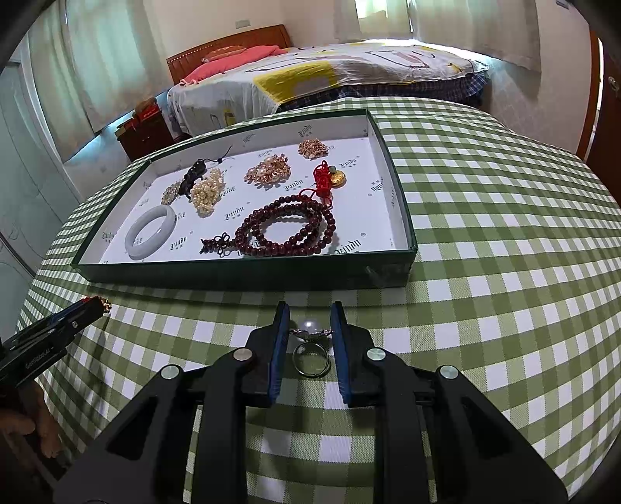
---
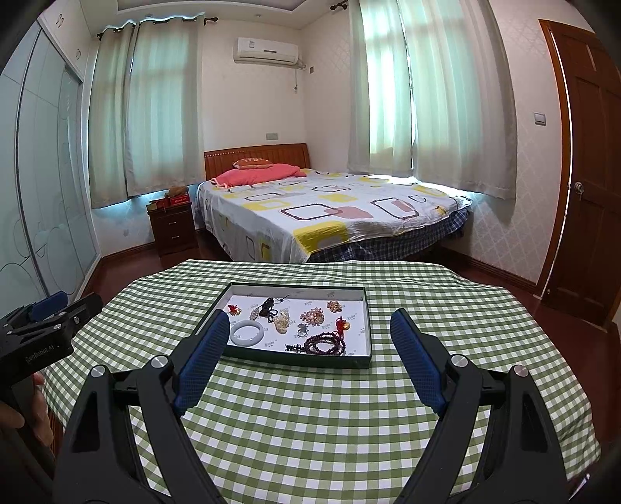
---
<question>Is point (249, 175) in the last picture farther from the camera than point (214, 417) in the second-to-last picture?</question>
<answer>yes</answer>
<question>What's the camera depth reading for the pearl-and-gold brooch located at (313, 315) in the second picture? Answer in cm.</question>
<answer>approx. 49.7cm</answer>
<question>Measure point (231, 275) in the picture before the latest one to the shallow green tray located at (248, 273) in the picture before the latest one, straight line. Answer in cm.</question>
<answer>approx. 1.2cm</answer>
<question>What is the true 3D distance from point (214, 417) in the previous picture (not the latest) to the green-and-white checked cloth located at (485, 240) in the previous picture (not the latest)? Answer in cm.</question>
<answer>approx. 18.5cm</answer>
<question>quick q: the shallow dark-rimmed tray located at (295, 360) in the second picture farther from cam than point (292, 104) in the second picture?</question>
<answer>no</answer>
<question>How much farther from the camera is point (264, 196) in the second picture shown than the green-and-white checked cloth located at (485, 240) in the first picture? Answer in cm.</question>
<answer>133.5cm</answer>
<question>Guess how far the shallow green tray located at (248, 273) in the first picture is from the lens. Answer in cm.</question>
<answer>approx. 13.0cm</answer>
